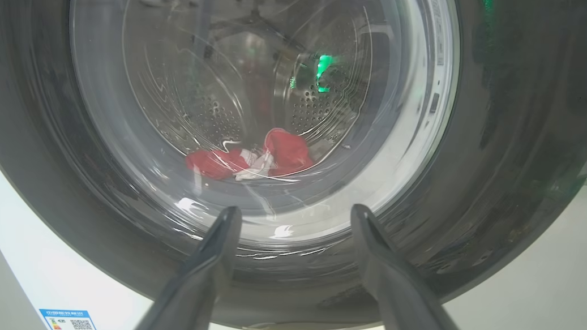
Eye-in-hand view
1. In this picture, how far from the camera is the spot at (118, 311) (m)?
0.388 metres
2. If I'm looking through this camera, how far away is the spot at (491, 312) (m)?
0.631 metres
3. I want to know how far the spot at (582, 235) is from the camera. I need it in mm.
1005 millimetres
